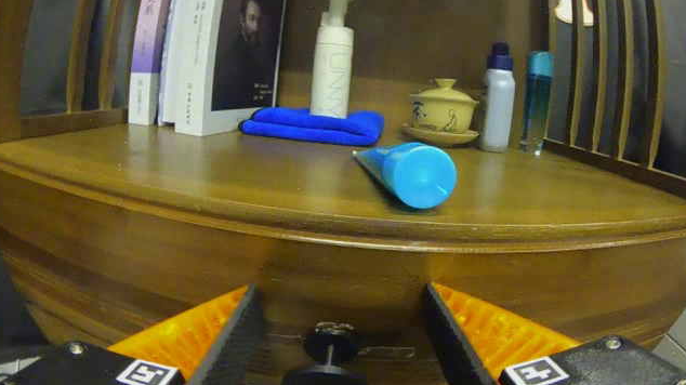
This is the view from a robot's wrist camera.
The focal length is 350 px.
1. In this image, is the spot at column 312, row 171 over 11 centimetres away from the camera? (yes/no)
Yes.
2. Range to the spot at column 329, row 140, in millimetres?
I'd say 337 millimetres.
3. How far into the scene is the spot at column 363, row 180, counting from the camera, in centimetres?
21.8 centimetres from the camera.
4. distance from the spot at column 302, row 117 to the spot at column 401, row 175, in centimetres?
It comes to 20.9 centimetres.
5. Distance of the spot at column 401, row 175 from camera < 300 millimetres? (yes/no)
Yes.
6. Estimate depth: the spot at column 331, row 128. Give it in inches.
I'd estimate 13.5 inches.
